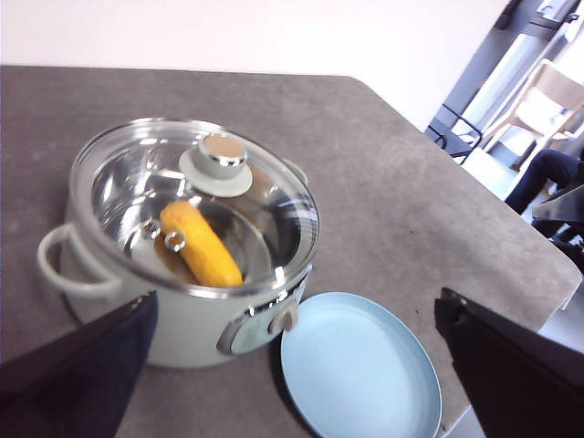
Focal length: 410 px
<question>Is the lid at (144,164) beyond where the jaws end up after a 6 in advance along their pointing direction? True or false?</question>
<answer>true</answer>
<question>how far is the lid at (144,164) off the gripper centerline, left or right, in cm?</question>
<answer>16.3 cm to the left</answer>
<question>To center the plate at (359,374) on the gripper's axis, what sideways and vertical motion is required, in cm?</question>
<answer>7.1 cm to the right, 26.5 cm down</answer>
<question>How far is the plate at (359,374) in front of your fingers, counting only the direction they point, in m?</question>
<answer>0.273 m</answer>
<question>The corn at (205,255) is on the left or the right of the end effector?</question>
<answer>left</answer>
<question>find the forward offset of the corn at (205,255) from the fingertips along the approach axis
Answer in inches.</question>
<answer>10.5 in</answer>
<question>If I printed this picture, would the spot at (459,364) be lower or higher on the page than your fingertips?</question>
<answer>lower</answer>
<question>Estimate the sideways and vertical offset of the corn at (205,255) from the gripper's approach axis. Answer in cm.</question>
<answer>9.4 cm to the left, 10.9 cm down</answer>
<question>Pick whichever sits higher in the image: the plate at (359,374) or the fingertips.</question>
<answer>the fingertips</answer>
